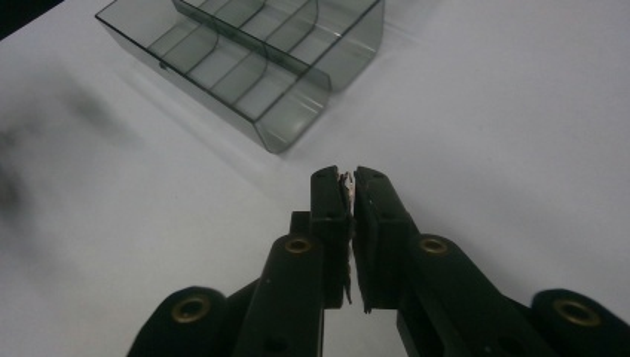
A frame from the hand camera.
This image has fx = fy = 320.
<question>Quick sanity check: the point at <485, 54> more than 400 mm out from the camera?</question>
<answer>No.</answer>
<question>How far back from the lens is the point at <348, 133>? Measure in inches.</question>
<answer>The camera is 8.5 in from the point at <348, 133>.</answer>
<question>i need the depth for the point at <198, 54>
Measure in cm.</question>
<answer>About 26.9 cm from the camera.</answer>
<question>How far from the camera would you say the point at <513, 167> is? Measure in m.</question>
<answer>Estimated at 0.187 m.</answer>
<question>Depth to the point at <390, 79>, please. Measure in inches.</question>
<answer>Maybe 9.1 in.</answer>
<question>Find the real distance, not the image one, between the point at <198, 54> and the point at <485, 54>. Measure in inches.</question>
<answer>About 8.8 in.</answer>
